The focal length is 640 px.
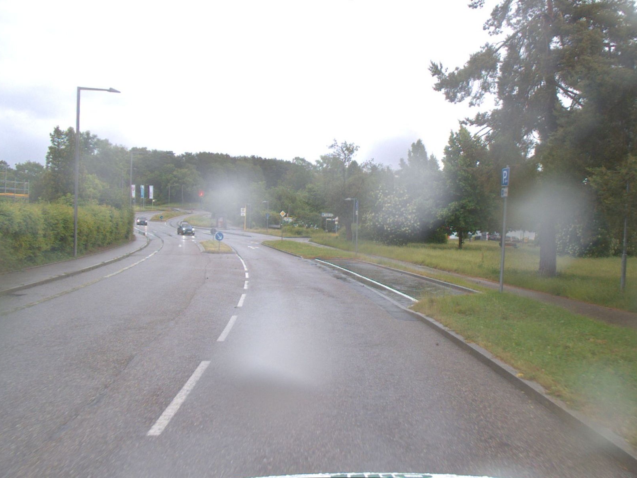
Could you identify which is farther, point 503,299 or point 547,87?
point 547,87

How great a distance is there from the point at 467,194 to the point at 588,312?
36040 millimetres

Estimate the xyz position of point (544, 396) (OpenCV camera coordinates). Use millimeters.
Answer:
(2143, 1422, 6020)

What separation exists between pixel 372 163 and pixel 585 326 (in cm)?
4667

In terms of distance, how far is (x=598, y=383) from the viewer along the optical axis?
6.20m

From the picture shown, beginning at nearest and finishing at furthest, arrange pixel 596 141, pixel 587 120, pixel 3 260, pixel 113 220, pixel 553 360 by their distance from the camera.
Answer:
pixel 553 360
pixel 587 120
pixel 596 141
pixel 3 260
pixel 113 220

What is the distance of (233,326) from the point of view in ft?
35.7

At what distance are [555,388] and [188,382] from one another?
146 inches

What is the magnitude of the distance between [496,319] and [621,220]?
7312 millimetres

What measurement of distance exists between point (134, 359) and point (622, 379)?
5729 millimetres

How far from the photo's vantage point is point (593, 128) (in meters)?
14.7

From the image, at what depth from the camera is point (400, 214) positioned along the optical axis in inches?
1959

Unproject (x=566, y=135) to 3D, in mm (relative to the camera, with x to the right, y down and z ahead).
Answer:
(6114, -2430, 15549)

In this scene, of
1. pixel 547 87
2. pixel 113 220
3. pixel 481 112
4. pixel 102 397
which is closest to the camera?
pixel 102 397

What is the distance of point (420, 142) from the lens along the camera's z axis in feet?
201

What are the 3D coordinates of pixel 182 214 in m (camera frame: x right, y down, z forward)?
(-9.63, -1.62, 46.08)

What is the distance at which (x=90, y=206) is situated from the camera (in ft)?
143

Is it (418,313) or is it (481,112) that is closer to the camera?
(418,313)

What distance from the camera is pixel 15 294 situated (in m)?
16.5

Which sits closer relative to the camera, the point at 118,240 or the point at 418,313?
the point at 418,313

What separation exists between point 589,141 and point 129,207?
52519mm

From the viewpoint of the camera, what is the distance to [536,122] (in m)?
21.9

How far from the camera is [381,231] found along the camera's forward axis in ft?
167
